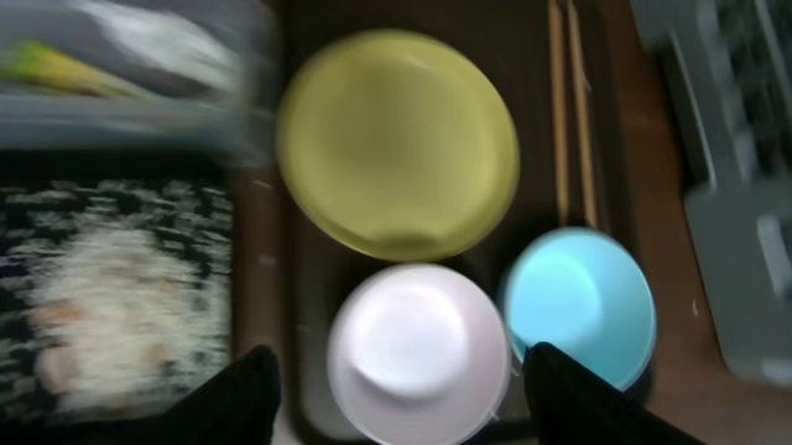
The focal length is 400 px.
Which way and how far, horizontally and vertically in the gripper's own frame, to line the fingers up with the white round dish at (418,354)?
right 1.5 cm / down 15.3 cm
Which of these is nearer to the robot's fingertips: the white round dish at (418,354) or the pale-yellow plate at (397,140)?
the white round dish
